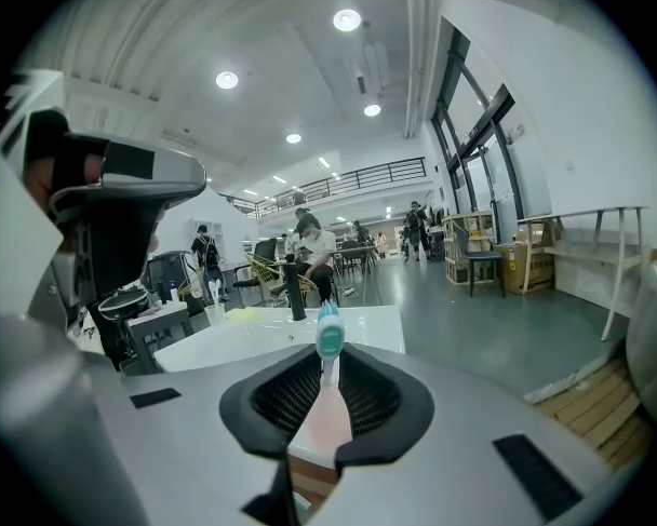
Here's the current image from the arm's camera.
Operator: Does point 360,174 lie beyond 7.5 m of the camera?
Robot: No
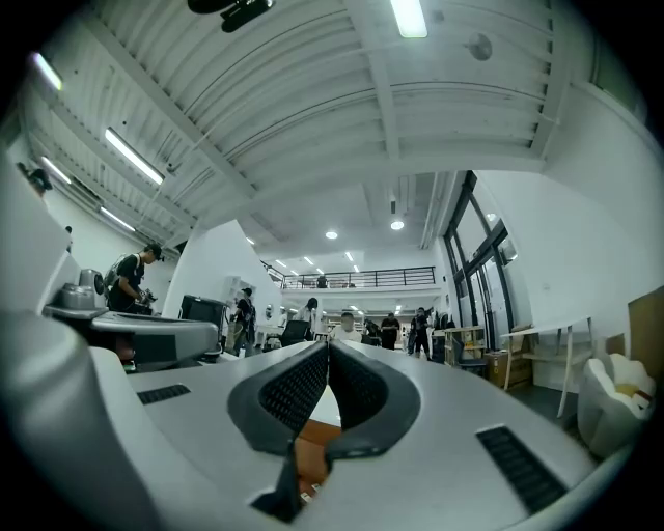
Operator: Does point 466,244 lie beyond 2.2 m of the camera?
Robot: Yes
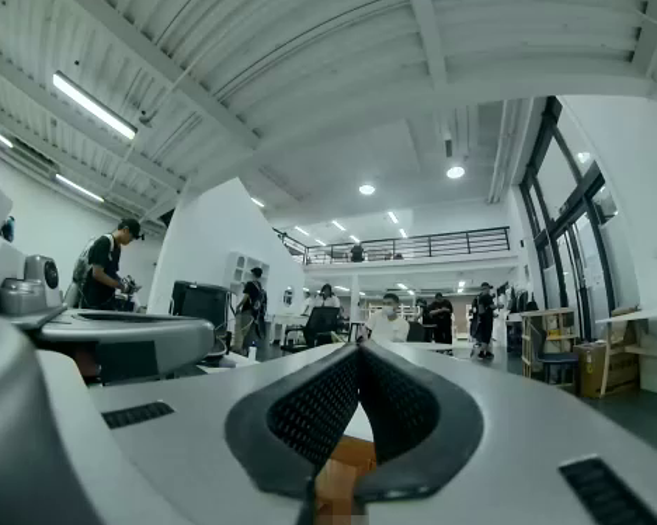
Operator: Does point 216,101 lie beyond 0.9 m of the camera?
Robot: Yes
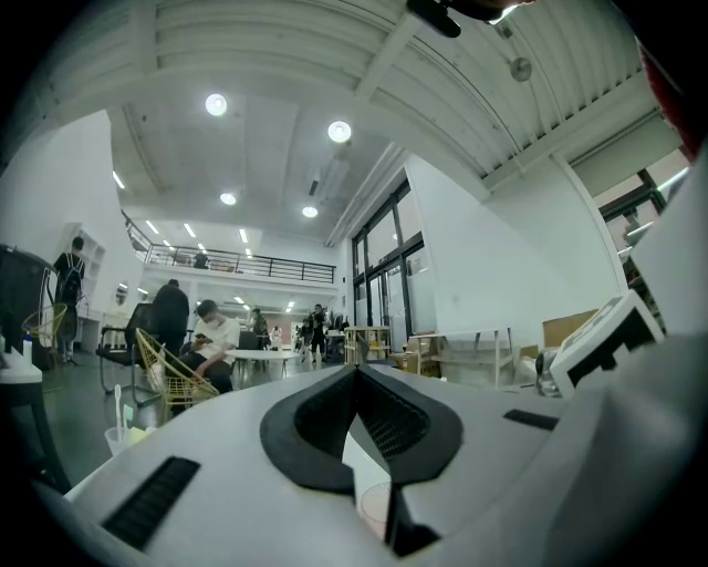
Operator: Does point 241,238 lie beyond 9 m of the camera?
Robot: No
